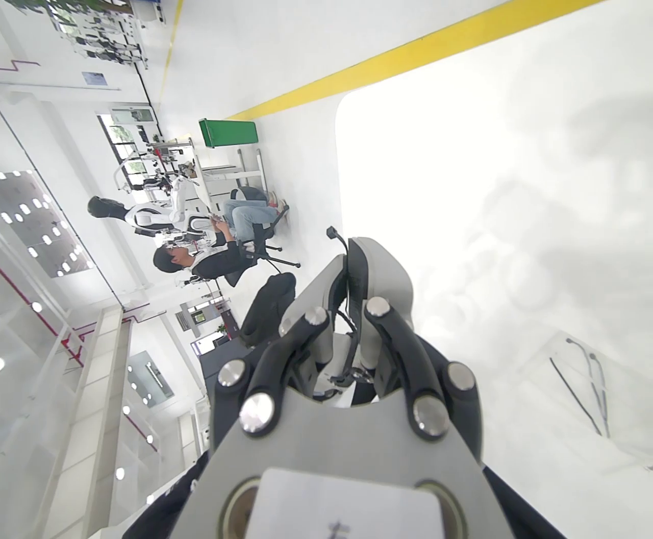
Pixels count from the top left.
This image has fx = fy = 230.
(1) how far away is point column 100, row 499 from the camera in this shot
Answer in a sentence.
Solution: I'd say 3281 mm.
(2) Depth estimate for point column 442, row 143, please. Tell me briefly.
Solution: Approximately 278 mm.
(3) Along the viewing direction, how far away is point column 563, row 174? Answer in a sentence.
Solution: I'd say 204 mm.
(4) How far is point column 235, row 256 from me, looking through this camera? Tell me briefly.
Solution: Estimated at 2140 mm.
